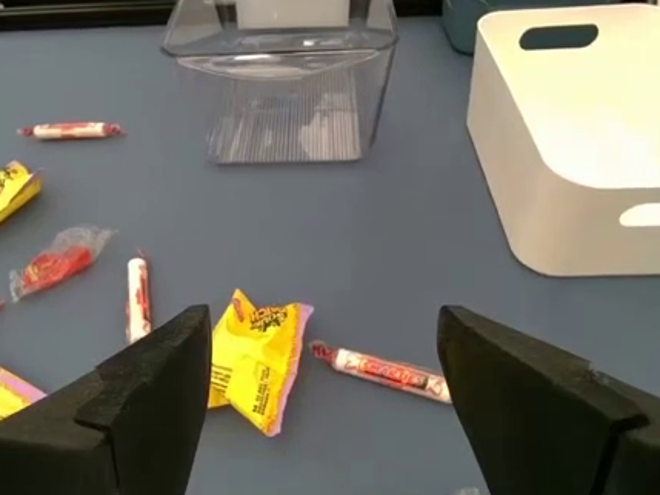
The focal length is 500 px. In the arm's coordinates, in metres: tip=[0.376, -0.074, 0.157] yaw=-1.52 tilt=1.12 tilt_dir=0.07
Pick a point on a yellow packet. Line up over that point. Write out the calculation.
Yellow packet: at (260, 355)
Spot straight below the gripper: below the picture
Gap right in the picture ≈ -0.027 m
Gap up in the picture ≈ 0.078 m
Picture right, in the arm's axes = (cos(yaw), sin(yaw)) = (cos(-1.52), sin(-1.52)) = (0.051, -0.999)
Picture up, in the arm's axes = (-sin(yaw), cos(yaw)) = (0.999, 0.051)
Move = gap right × picture right + gap up × picture up = -0.027 × (0.051, -0.999) + 0.078 × (0.999, 0.051) = (0.077, 0.031) m
New position = tip + move = (0.376, -0.074) + (0.077, 0.031) = (0.453, -0.043) m
Distance to move = √(0.077² + 0.031²) = 0.083 m
Already lined up (within 0.02 m)? 0.083 ≥ 0.02, so no
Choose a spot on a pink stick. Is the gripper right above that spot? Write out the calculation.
Pink stick: at (385, 371)
Spot straight below the gripper: below the picture
Gap right in the picture ≈ 0.038 m
Gap up in the picture ≈ 0.077 m
Picture right, in the arm's axes = (cos(yaw), sin(yaw)) = (cos(-1.52), sin(-1.52)) = (0.051, -0.999)
Picture up, in the arm's axes = (-sin(yaw), cos(yaw)) = (0.999, 0.051)
Move = gap right × picture right + gap up × picture up = 0.038 × (0.051, -0.999) + 0.077 × (0.999, 0.051) = (0.079, -0.034) m
New position = tip + move = (0.376, -0.074) + (0.079, -0.034) = (0.455, -0.108) m
Distance to move = √(0.079² + (-0.034)²) = 0.086 m
Lined up (within 0.02 m)? 0.086 ≥ 0.02, so no
